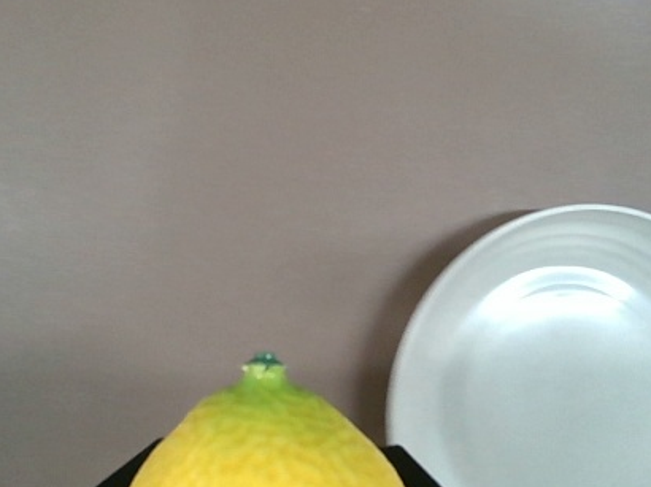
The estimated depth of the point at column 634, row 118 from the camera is 32.1cm.
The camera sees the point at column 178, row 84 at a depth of 29.0cm.
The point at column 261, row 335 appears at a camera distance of 29.4cm.
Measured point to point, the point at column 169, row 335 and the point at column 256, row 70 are 13.3cm apart.
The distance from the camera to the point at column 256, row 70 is 29.5cm.
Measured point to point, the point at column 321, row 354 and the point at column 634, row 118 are 20.3cm apart.
